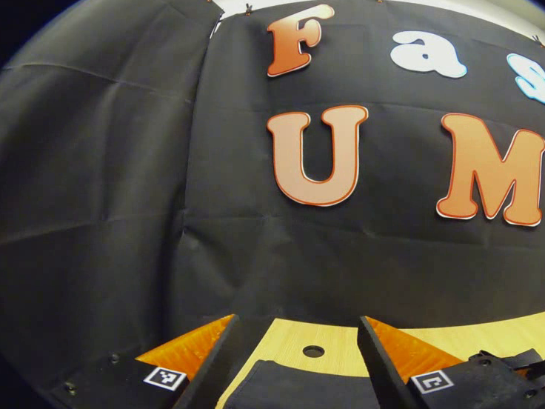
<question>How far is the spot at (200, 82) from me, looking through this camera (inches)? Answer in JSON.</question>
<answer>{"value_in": 30.1}</answer>
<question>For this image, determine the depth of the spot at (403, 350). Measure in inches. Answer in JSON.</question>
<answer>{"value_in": 3.3}</answer>
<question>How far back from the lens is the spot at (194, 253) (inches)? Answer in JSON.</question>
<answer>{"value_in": 31.9}</answer>
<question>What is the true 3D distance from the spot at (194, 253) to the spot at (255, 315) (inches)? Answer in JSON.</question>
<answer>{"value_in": 13.3}</answer>
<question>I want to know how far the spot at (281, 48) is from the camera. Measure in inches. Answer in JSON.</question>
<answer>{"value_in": 29.3}</answer>
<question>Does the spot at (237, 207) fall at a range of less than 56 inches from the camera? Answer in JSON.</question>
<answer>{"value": true}</answer>
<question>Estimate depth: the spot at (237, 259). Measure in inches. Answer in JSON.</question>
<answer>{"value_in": 31.9}</answer>
